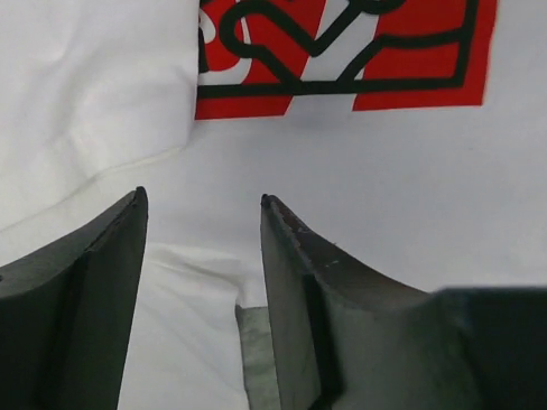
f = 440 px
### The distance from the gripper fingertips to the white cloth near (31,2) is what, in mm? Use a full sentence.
The gap from the gripper tips to the white cloth near (31,2) is around 127mm.

